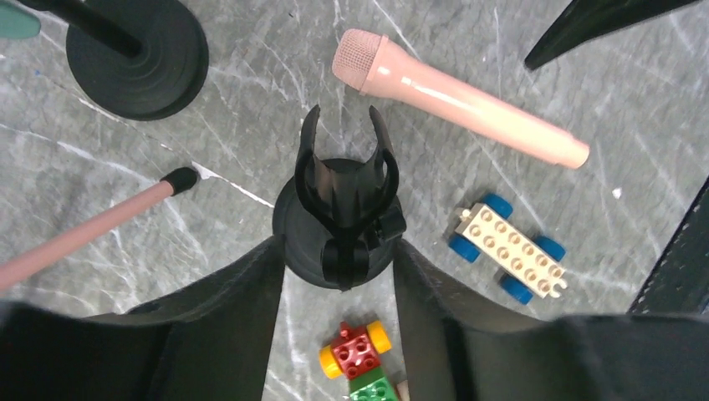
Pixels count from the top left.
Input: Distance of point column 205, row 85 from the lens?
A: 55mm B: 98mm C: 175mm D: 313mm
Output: D
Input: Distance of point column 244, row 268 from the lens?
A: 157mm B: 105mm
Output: B
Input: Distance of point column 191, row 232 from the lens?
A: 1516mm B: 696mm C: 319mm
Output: C
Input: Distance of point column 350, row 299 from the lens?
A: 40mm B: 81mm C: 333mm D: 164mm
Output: C
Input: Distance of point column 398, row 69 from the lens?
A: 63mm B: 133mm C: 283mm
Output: C
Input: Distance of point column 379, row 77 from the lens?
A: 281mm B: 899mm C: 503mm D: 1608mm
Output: A
